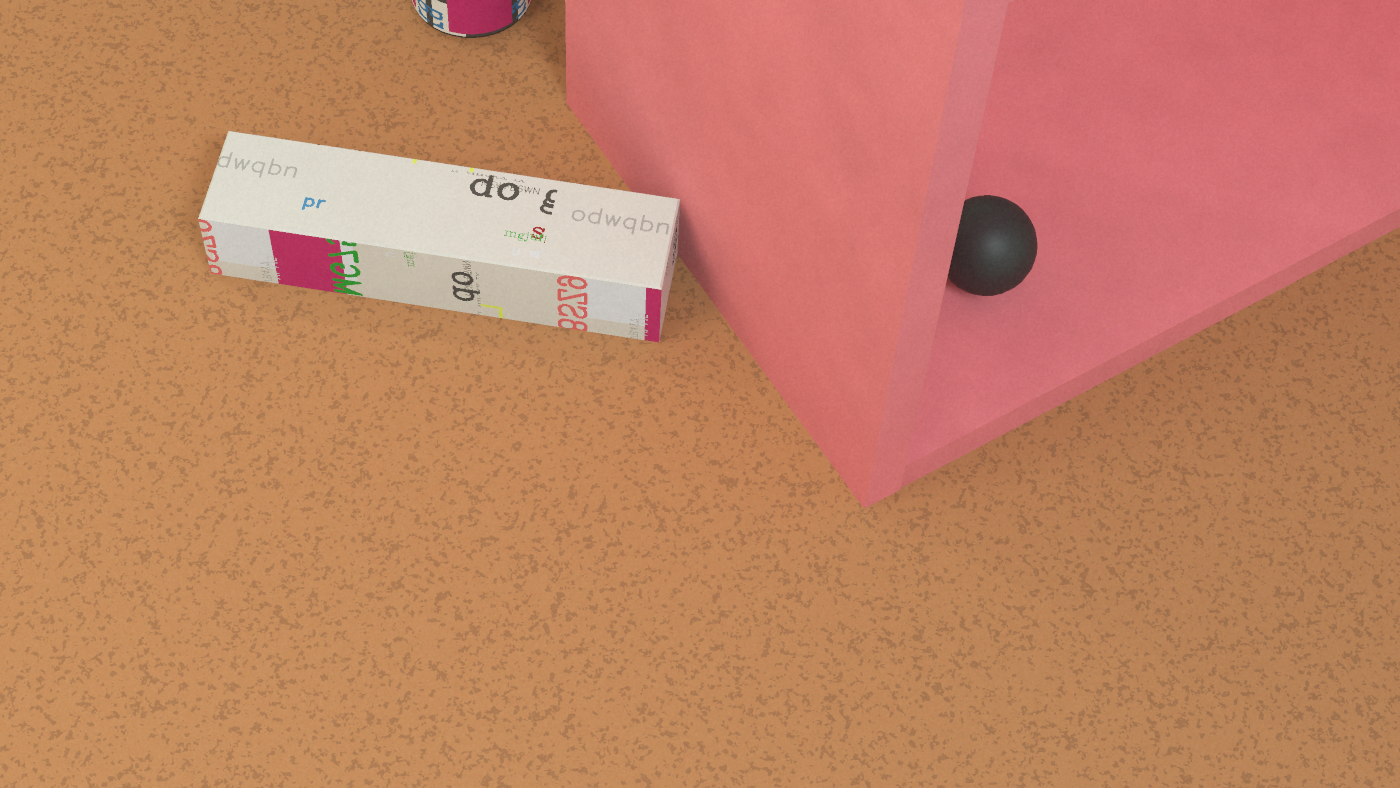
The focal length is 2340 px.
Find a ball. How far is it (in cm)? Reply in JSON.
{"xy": [992, 246], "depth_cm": 90.7}
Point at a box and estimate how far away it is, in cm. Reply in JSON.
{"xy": [441, 235], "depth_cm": 91.7}
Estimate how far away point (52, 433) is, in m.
0.91
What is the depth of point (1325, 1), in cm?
103.1
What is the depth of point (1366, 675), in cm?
87.2
